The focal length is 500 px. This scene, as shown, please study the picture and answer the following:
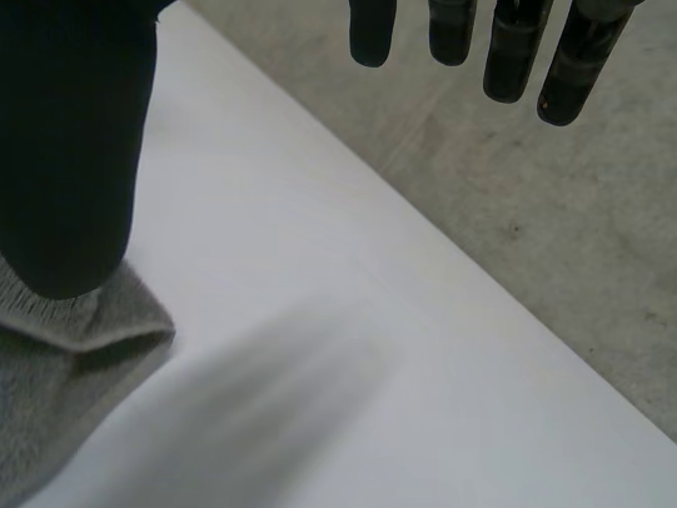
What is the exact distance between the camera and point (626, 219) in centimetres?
60.9

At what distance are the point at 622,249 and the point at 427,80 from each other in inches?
13.71

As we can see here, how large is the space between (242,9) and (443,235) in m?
0.51

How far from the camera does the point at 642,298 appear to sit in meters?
0.62

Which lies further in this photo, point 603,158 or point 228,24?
point 228,24

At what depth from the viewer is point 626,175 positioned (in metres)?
0.60

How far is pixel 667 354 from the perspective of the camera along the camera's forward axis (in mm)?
622

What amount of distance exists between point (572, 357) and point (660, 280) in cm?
14.9

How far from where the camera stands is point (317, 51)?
77.0 centimetres

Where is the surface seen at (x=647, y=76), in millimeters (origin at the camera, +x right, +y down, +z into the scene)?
(367, -210, 561)

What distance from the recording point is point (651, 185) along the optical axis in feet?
1.92

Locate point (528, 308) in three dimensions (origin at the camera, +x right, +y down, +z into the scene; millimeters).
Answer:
(270, 77, 696)

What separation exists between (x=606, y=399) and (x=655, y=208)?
253 millimetres

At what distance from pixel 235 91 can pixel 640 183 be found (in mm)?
557

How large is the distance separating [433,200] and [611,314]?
28.6 centimetres

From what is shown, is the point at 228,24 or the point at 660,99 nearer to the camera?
the point at 660,99

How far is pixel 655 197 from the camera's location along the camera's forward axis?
58.7 cm

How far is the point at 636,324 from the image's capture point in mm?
632

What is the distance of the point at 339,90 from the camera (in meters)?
0.77

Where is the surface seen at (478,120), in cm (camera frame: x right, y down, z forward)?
(19.5, -18.5, 67.2)
